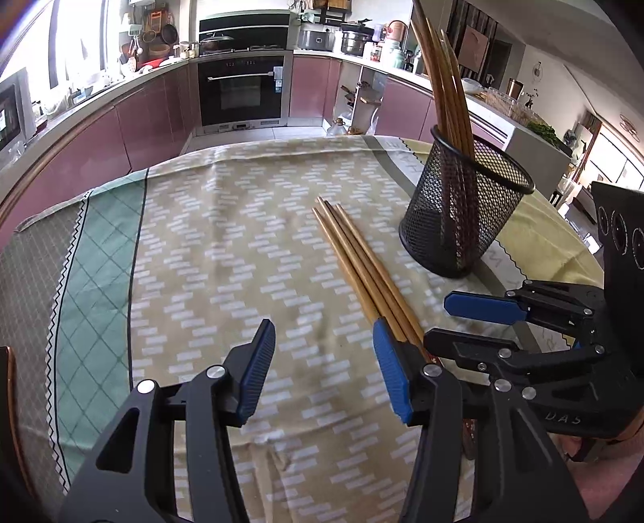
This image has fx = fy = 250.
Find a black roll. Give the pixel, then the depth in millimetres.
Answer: I'd need a view that shows the black roll, and this one doesn't.
At what distance from the camera does the loose chopsticks at x=354, y=258 appear? Reply in plain English.
Answer: In camera coordinates, the loose chopsticks at x=354, y=258 have a depth of 180mm.
Find the tablecloth. Give the pixel, then the depth in millimetres.
Answer: x=250, y=250, 179mm
